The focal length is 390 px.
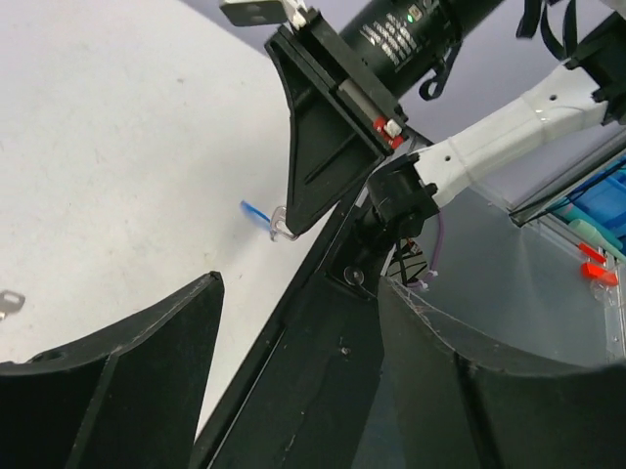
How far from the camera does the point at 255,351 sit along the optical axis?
430 millimetres

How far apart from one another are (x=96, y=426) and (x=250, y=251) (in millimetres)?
430

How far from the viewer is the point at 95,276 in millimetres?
410

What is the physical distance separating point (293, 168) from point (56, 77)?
1.541 ft

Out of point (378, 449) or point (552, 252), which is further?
point (552, 252)

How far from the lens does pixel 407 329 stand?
102 millimetres

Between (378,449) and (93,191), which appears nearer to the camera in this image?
(378,449)

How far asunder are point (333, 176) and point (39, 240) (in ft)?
1.137

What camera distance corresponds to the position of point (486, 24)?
577 mm

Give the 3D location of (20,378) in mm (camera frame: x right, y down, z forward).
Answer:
(-37, 18, 49)

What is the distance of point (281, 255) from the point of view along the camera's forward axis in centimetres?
50.7

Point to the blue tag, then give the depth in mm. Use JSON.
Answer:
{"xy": [254, 212], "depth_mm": 525}

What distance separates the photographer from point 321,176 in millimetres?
247

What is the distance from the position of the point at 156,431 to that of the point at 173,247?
1.290 feet

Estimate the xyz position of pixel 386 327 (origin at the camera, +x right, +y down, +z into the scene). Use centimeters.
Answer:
(2.6, 3.0, 13.1)

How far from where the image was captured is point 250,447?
37.7 cm

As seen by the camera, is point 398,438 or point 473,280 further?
point 473,280

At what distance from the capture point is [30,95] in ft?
1.617
